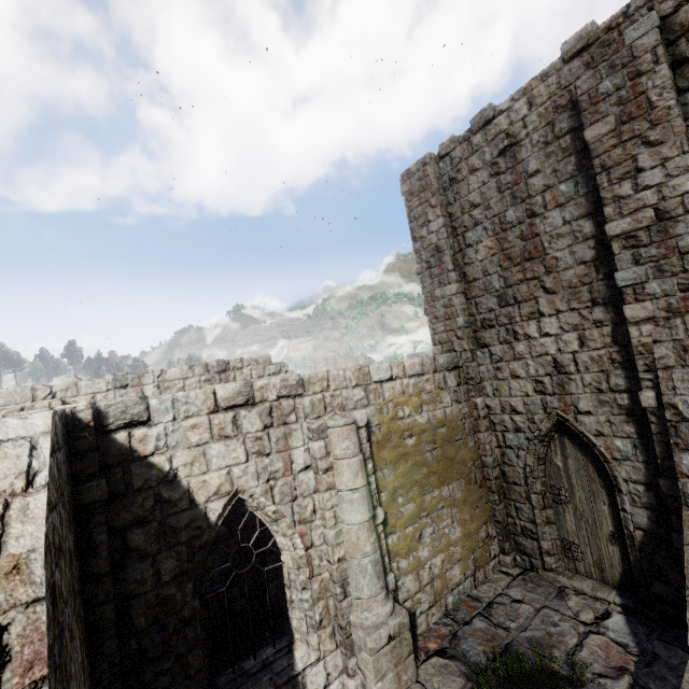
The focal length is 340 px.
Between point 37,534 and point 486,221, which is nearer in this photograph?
point 37,534

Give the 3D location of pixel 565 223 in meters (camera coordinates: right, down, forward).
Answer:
(4.97, -2.72, 7.74)

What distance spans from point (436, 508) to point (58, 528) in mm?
7483

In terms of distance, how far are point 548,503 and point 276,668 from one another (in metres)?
7.25

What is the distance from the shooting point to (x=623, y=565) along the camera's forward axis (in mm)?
7680

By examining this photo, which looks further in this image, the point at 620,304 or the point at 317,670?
the point at 620,304

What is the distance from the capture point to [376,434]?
7781mm

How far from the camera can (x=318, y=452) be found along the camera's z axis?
6.61 meters

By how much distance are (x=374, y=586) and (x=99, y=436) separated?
542 centimetres

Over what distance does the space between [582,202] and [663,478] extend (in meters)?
5.73

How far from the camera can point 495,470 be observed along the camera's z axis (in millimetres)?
9656

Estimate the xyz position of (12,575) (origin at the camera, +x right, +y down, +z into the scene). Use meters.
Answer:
(-2.50, 1.74, 2.59)

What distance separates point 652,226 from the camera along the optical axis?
625 centimetres

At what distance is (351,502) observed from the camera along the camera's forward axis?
6590mm

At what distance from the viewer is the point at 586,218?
7414 mm

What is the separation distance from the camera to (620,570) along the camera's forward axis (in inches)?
305

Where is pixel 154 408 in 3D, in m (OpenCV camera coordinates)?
(-3.00, 1.01, 5.44)

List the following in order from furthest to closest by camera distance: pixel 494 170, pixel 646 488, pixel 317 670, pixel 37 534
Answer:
pixel 494 170 > pixel 646 488 > pixel 317 670 > pixel 37 534

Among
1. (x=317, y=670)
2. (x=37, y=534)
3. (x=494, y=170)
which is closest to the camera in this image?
(x=37, y=534)

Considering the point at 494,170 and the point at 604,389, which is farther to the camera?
the point at 494,170

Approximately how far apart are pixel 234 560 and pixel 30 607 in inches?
318

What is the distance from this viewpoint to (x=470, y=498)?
9.20 metres

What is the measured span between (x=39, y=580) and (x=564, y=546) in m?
10.5
